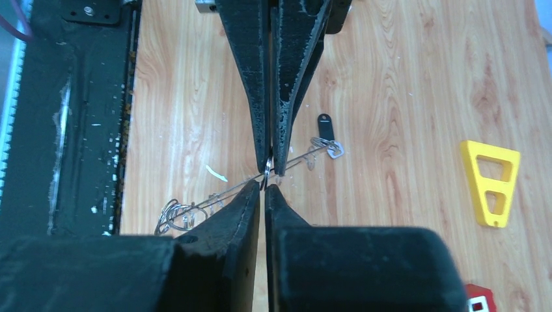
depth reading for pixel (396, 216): 39.5 centimeters.
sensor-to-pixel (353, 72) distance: 43.1 centimeters.
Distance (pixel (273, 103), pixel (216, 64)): 30.7 centimeters.
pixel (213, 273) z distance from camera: 5.7 centimeters.
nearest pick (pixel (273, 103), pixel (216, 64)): Pixel (273, 103).
